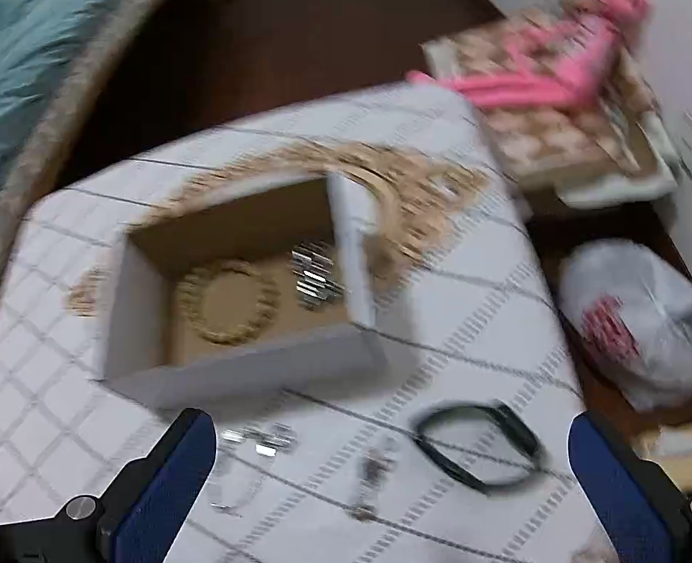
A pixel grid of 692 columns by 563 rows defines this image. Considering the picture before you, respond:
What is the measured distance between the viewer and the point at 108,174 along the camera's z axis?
1.581ft

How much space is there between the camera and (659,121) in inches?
22.63

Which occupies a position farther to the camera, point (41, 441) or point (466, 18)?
point (466, 18)

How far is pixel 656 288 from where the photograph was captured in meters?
0.538

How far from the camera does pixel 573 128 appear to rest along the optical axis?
650 mm

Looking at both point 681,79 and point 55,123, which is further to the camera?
point 55,123

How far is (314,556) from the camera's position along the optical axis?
0.764 feet

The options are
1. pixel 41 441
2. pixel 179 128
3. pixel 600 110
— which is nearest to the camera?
pixel 41 441

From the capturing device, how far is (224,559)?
0.789ft

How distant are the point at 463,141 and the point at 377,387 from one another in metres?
0.234

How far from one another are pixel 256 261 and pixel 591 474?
0.301m

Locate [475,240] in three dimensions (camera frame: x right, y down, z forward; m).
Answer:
(0.097, -0.031, 0.321)

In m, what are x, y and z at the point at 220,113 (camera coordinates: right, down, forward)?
(-0.404, -0.524, 1.284)

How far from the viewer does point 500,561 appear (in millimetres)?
207

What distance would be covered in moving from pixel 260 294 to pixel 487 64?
71.4 cm

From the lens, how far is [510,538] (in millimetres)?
213

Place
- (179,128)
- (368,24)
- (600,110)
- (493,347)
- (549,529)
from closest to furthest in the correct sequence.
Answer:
(549,529), (493,347), (600,110), (179,128), (368,24)

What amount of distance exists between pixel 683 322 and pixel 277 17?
178.3 centimetres

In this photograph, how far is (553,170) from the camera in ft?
2.026

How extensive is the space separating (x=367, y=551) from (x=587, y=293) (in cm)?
54.1

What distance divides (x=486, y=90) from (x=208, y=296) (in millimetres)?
641

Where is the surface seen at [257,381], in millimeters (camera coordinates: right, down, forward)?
(-57, 63, 271)

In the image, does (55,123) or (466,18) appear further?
(466,18)
